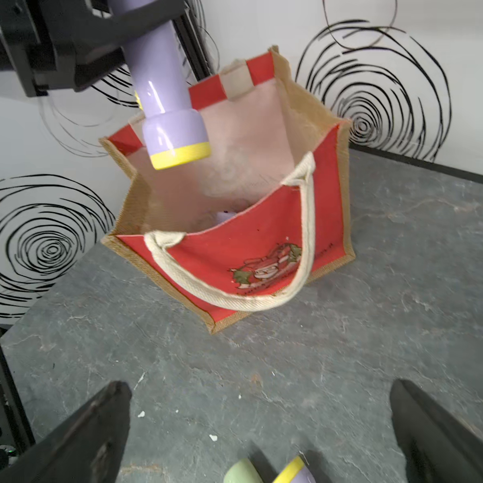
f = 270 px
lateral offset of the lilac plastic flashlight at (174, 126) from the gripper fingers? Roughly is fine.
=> From here, 65 mm left.
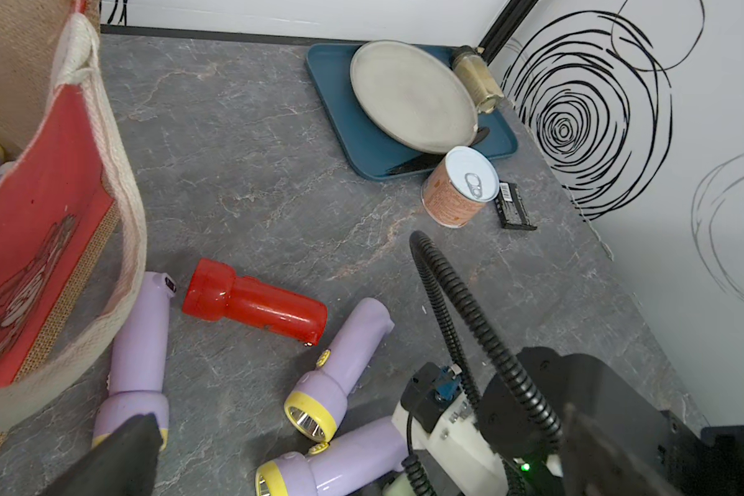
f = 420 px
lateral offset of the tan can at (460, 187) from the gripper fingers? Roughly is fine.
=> From here, 118 mm right.
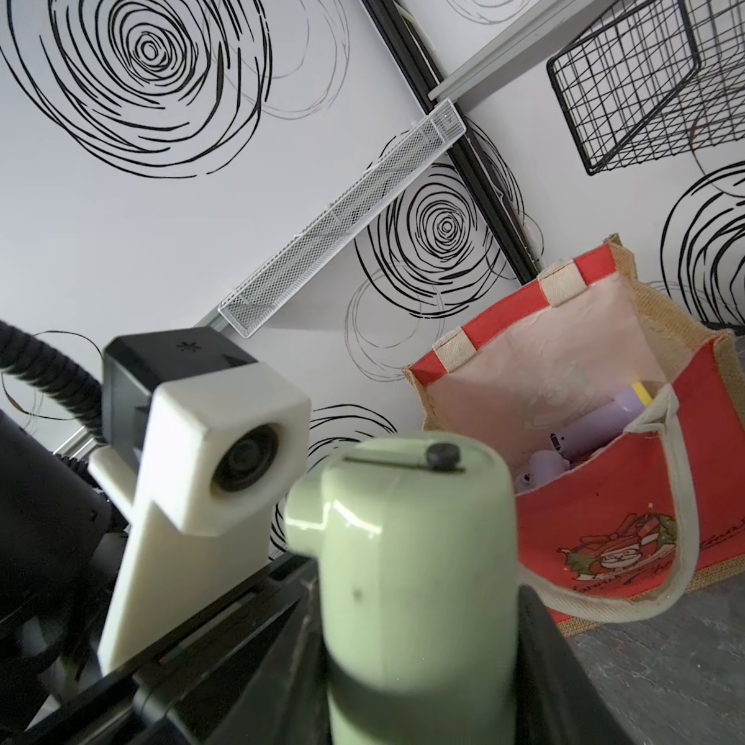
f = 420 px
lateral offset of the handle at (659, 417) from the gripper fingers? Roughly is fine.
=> From here, 139 mm right.
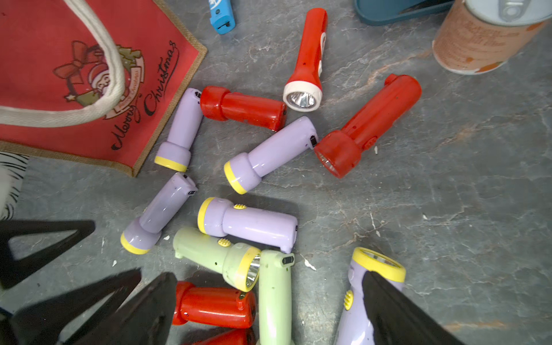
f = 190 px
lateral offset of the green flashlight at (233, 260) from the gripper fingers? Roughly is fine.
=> From here, 44 mm left.
